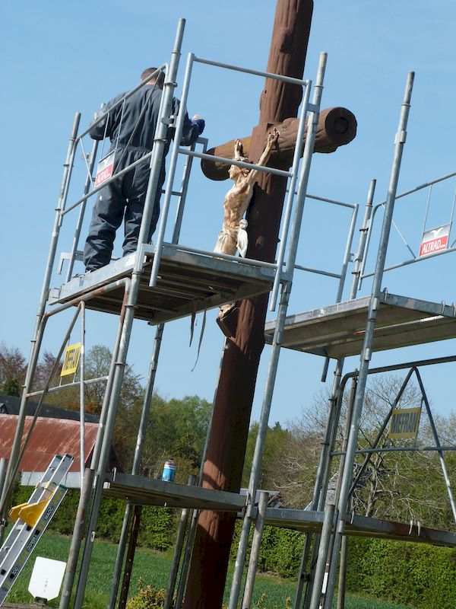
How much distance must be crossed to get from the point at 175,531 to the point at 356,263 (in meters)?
49.6

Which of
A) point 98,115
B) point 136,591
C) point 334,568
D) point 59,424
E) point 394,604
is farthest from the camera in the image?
point 59,424

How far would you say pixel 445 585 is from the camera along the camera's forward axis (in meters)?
55.1

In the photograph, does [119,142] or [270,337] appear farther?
[270,337]

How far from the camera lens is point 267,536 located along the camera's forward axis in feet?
203

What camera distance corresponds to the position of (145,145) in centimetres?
1488

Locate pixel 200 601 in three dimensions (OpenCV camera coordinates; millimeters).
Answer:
(-252, 2695, 16545)

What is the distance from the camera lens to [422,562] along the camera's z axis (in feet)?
186

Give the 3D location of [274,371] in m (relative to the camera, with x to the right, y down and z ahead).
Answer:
(0.32, 0.46, 12.62)

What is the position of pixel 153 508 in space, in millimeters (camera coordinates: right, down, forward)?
(-2745, 7559, 67492)

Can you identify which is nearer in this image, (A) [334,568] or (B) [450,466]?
(A) [334,568]

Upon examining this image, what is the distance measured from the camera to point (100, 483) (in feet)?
38.9

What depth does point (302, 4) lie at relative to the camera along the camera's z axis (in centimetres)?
1759

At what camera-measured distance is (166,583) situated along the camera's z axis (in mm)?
45809

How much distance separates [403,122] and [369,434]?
196 ft

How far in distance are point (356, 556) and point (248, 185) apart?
44016 mm

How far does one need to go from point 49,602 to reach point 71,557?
21.6 meters

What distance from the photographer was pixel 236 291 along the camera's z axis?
14133 mm

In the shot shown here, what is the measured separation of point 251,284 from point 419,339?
317 centimetres

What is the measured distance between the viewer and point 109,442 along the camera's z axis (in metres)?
11.9

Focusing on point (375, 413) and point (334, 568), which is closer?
point (334, 568)

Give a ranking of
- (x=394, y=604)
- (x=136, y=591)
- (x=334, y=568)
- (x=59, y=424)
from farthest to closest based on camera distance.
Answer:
(x=59, y=424), (x=394, y=604), (x=136, y=591), (x=334, y=568)

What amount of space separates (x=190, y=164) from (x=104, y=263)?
5.70ft
